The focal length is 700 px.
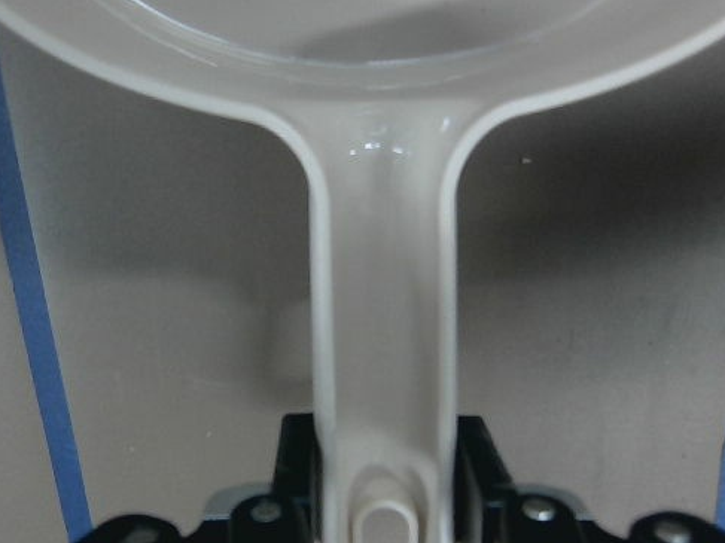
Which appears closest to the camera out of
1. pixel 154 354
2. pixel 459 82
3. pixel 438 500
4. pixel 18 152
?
pixel 438 500

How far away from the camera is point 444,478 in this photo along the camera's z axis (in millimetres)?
153

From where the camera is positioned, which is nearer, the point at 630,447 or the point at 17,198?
the point at 17,198

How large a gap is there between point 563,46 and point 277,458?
129mm

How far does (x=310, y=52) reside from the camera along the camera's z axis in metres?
0.20

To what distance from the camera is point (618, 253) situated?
226 millimetres

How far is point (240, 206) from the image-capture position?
0.21 m

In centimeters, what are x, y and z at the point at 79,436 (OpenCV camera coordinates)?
(-9.7, 5.7, 23.5)

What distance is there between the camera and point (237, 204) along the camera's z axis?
214 millimetres

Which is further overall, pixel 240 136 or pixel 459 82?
pixel 240 136

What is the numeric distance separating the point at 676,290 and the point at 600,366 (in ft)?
0.11

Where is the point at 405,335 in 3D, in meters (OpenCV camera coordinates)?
(0.010, 0.015, 0.158)

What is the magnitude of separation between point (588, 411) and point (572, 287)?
46 mm

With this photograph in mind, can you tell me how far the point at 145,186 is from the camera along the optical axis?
0.693 ft

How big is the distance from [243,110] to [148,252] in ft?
0.29

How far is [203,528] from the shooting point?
110 millimetres

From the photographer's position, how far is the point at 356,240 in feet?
0.51

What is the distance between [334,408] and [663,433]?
0.483ft

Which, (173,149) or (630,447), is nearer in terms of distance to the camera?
(173,149)

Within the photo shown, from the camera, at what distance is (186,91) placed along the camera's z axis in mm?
142

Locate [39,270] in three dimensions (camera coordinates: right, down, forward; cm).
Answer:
(-10.2, 0.0, 21.7)

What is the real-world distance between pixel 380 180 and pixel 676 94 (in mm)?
110

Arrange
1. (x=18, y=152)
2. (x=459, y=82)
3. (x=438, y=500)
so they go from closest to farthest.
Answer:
(x=438, y=500), (x=459, y=82), (x=18, y=152)
